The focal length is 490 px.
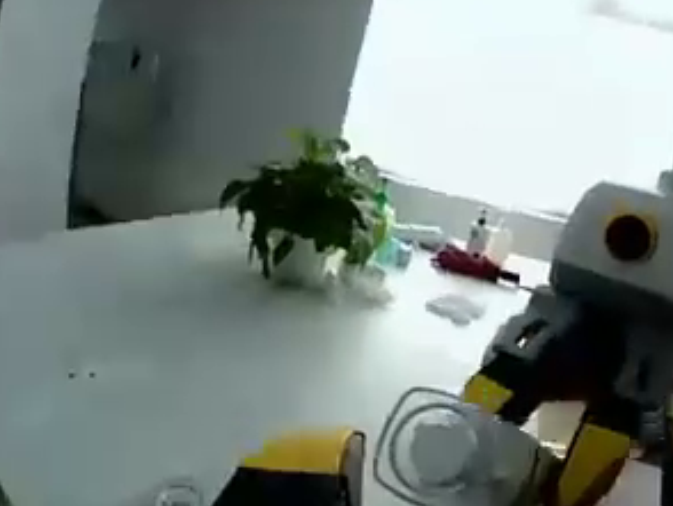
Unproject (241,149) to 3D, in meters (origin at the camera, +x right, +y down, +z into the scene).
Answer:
(-0.603, -0.602, 2.891)

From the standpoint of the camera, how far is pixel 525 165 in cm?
229.5

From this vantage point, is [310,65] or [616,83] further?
[310,65]

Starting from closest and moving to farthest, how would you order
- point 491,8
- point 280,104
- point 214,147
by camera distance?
1. point 491,8
2. point 280,104
3. point 214,147

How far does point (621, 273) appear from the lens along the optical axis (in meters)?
0.201

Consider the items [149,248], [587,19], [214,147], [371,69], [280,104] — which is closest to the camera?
[149,248]

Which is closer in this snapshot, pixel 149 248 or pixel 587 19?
pixel 149 248

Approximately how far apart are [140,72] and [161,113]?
0.391 m

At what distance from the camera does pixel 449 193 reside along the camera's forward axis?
2.472 meters

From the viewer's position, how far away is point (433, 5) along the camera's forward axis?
2.347m

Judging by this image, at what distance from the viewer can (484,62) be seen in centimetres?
228.9

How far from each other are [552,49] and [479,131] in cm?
58.6

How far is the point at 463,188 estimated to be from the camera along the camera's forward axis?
2449 millimetres

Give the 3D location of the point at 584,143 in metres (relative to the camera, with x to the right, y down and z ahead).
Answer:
(1.230, -0.551, 2.144)

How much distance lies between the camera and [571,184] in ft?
7.256

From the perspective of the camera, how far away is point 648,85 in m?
1.939

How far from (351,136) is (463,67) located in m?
0.724

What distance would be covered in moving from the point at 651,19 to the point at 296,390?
2422 millimetres

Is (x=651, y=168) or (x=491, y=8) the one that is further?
(x=491, y=8)

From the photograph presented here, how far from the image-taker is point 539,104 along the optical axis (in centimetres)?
220.8

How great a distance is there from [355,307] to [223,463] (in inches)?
23.40

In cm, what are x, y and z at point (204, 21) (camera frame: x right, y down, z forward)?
(-97.3, -145.8, 289.5)

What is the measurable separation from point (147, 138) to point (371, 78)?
1683mm
